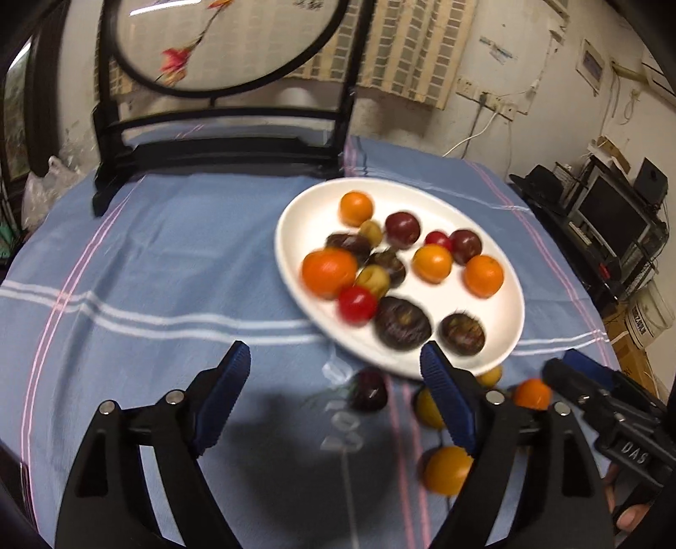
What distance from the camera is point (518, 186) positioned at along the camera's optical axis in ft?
3.03

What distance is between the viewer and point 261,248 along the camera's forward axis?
237mm

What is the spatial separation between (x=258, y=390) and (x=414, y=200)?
0.28 metres

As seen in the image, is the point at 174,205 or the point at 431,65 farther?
the point at 431,65

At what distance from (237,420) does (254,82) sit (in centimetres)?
34.2

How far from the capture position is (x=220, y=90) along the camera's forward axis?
0.23 metres

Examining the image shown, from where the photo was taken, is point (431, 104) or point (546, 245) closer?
point (546, 245)

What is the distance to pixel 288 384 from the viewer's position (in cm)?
16.1

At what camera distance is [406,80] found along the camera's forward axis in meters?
0.64

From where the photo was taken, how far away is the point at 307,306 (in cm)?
16.5

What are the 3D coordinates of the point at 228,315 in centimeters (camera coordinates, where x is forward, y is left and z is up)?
(18.5, 8.1, -2.8)

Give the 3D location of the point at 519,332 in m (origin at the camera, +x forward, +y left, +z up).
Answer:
(0.182, -0.163, -0.048)

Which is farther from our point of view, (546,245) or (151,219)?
(546,245)

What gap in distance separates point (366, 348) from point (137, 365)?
0.16m

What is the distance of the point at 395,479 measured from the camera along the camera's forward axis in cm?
12.6

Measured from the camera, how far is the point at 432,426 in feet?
0.49

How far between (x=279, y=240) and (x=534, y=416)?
0.20m

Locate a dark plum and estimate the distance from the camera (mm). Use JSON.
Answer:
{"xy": [369, 389], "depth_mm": 147}
